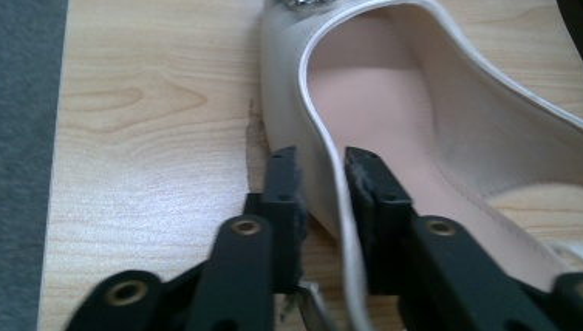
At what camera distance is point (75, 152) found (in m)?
0.123

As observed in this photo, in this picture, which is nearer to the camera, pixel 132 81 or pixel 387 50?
pixel 132 81

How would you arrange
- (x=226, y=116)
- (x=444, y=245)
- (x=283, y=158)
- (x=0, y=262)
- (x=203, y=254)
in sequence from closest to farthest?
(x=444, y=245) < (x=283, y=158) < (x=203, y=254) < (x=226, y=116) < (x=0, y=262)

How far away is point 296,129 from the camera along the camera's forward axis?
0.358 feet

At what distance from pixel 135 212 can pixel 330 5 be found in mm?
111

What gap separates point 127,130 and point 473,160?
0.477 ft

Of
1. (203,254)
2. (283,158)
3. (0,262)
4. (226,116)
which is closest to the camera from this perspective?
(283,158)

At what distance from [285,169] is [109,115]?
0.271ft

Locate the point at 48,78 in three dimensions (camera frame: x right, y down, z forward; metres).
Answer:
(-0.624, -0.224, 0.852)

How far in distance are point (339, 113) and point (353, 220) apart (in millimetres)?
76

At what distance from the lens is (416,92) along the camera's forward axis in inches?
6.55

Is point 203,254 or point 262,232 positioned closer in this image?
point 262,232

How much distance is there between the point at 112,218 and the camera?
0.118 m

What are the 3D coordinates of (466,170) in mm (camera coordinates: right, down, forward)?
(78, 2, 151)

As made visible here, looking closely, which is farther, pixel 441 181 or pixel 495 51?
pixel 495 51

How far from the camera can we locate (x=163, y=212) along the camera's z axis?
0.123 metres

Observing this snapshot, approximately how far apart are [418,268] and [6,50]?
114.4 cm

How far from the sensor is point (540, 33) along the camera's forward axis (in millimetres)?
212

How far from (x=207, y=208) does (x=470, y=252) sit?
92 mm

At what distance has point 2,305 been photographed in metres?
0.673

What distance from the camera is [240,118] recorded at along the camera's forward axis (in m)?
0.143

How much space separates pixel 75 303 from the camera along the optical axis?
0.350 ft

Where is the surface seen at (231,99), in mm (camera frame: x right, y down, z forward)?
(-26, -28, 145)
